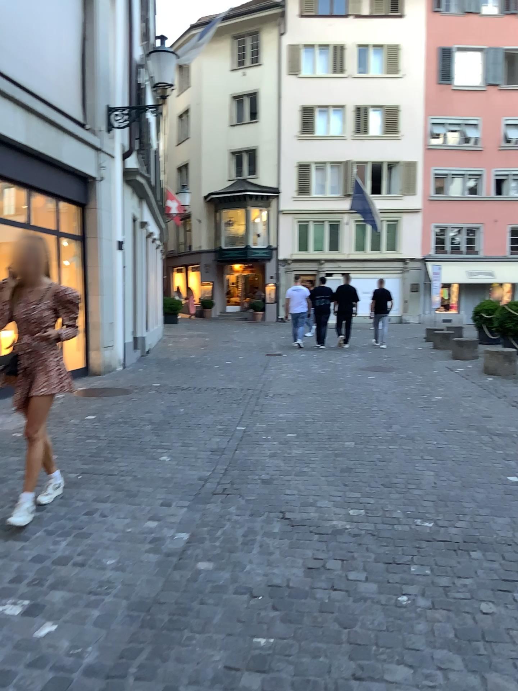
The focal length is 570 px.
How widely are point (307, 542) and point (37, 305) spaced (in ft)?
6.86

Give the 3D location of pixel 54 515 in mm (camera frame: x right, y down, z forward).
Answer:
(-1216, 1058, 3410)

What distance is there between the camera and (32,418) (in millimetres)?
3432

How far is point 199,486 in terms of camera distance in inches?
156

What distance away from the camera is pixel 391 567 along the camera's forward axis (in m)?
2.76

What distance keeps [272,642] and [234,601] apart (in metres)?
0.34

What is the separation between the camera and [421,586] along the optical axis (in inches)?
102

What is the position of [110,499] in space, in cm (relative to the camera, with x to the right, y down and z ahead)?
(-95, 104, 369)

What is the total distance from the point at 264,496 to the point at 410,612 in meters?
1.52

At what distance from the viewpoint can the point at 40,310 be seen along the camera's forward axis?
346 cm

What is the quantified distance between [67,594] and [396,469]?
99.6 inches

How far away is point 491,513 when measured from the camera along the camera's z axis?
342cm

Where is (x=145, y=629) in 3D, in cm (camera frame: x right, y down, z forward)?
(-45, 117, 229)

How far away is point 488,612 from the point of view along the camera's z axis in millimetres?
2357

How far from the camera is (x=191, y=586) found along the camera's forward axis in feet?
8.64

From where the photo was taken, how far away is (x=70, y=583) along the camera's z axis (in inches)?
104

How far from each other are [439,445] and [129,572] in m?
2.98
